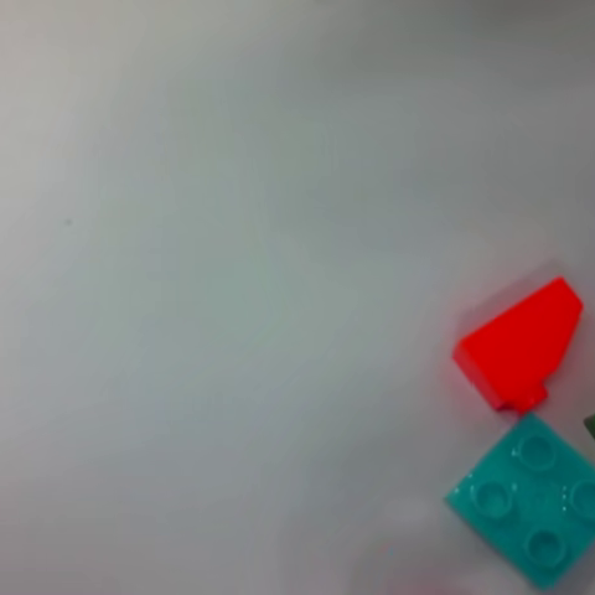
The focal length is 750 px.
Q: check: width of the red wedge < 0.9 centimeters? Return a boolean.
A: false
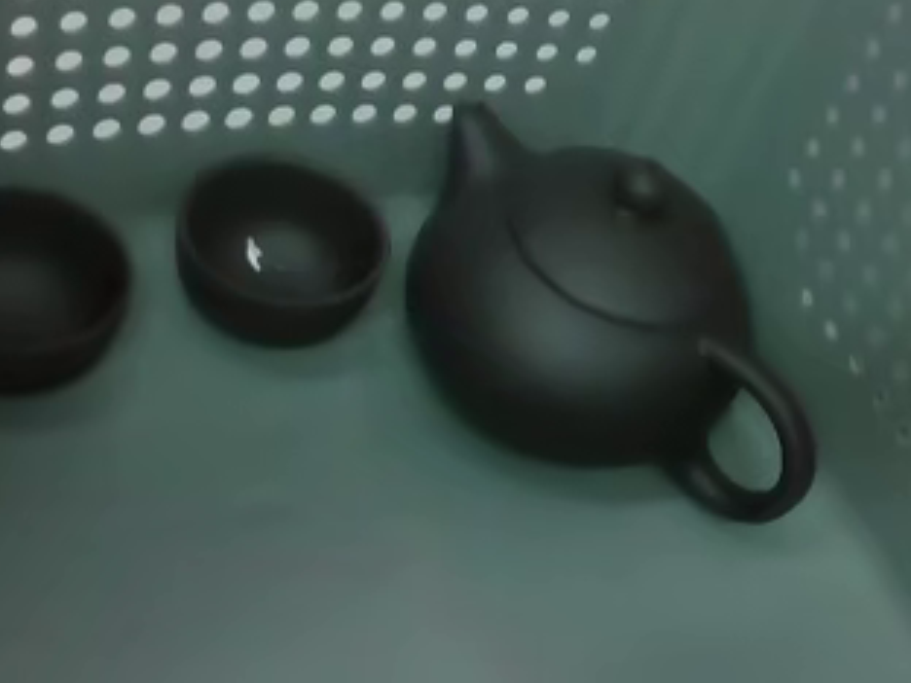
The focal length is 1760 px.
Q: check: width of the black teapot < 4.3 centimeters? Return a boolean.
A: false
